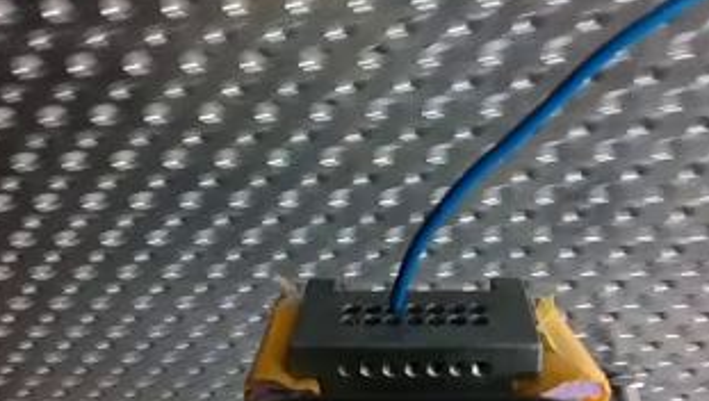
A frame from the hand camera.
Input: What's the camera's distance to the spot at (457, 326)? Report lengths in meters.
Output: 0.110 meters.
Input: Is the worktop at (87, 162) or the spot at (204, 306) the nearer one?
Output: The worktop at (87, 162).
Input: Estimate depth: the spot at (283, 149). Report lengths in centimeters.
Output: 25.9 centimeters.
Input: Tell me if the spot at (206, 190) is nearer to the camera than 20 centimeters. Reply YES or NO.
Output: NO.
